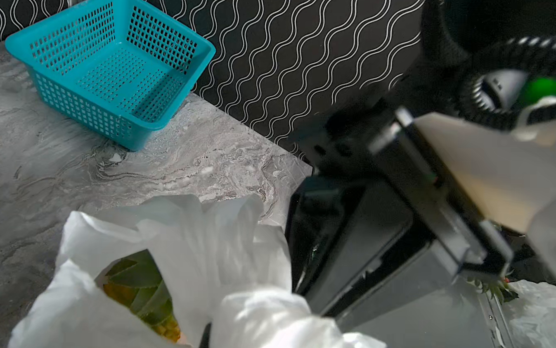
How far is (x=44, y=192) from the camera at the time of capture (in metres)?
0.353

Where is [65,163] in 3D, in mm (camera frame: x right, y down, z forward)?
(-346, -17, 395)

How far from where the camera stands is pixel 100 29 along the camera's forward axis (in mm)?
552

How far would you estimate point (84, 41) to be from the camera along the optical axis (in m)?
0.512

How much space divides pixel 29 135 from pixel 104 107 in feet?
0.469

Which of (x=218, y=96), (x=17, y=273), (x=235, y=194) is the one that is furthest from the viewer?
(x=218, y=96)

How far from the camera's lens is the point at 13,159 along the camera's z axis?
35.2 cm

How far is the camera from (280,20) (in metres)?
0.615

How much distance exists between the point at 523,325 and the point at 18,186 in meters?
1.160

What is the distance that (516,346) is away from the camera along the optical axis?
2.566 feet

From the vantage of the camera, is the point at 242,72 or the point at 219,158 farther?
the point at 242,72

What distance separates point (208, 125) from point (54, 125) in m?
0.310

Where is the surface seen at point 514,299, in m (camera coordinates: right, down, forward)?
(0.625, 0.324, 0.879)

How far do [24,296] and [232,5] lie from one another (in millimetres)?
618

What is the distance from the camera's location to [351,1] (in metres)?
0.583

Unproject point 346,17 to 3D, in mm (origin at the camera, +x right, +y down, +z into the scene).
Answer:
(128, -291, 599)

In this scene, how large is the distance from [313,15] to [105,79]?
452 millimetres

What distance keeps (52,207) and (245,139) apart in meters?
0.433

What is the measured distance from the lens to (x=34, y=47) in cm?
39.2

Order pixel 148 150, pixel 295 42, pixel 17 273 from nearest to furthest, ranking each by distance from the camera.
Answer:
pixel 17 273 → pixel 148 150 → pixel 295 42

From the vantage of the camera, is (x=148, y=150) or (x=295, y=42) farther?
(x=295, y=42)

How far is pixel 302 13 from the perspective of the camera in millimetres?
603

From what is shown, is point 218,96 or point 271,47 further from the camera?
point 218,96
